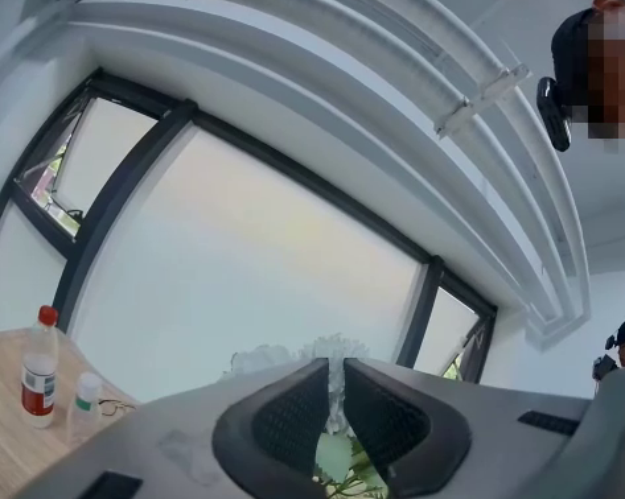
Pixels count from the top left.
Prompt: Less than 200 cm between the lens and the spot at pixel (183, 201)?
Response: yes

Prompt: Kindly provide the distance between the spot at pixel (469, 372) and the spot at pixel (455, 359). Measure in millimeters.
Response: ~171 mm

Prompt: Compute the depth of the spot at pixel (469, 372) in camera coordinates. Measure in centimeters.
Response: ~111.9 cm

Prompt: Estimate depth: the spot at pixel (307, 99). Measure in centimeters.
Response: ~70.3 cm

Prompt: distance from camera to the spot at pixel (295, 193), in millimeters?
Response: ~976 mm

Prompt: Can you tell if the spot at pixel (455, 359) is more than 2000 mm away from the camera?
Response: no

